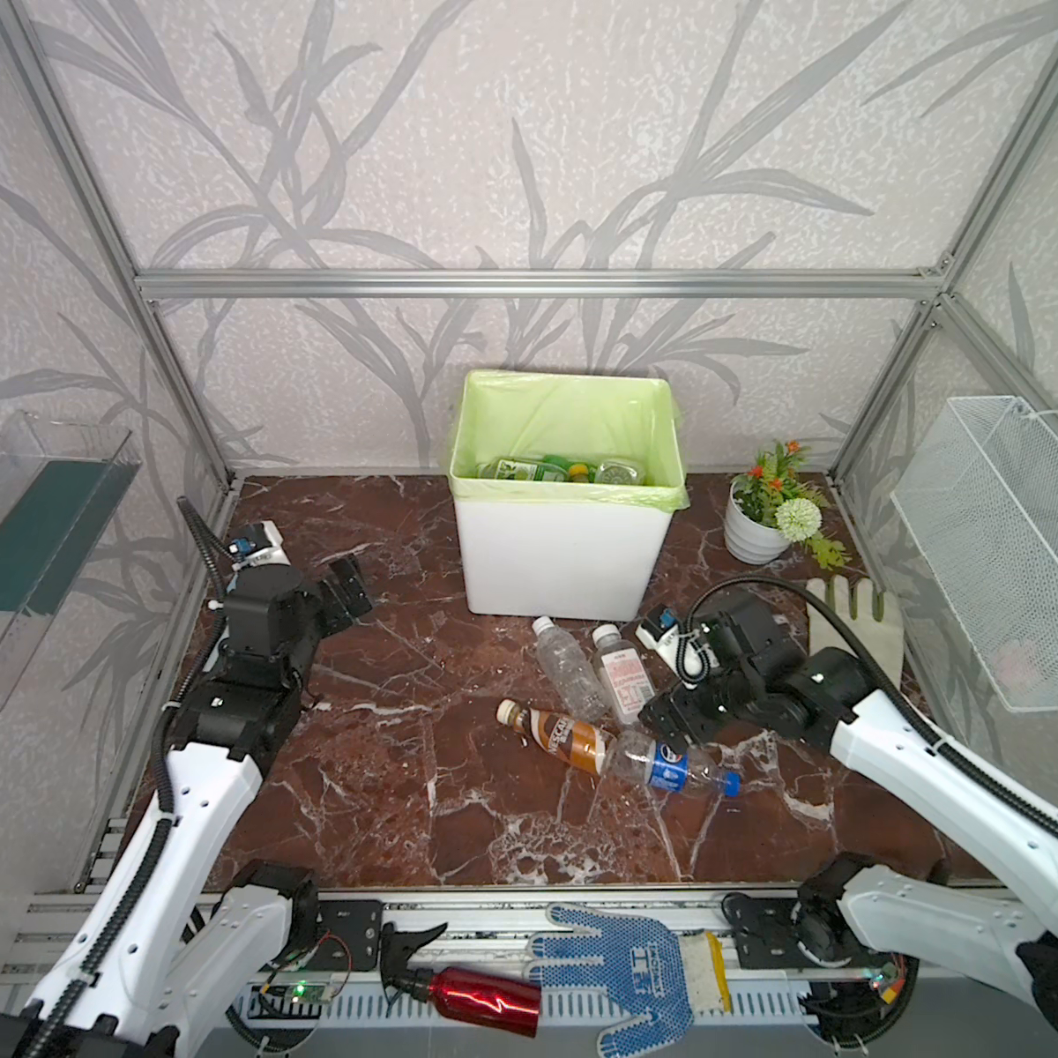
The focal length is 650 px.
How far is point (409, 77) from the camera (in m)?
0.793
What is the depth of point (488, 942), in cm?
75.6
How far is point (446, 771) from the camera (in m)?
0.880
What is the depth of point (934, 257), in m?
0.966
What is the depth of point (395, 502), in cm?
121.5
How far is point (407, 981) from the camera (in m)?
0.696
